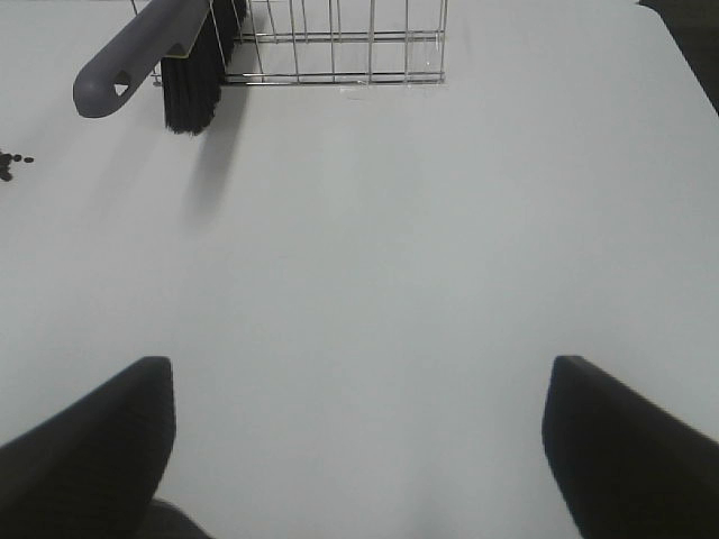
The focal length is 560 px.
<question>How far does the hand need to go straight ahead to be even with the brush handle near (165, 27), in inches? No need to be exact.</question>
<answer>15 in more.</answer>
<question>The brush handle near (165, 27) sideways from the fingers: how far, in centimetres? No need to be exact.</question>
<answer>My estimate is 14 cm to the left.</answer>
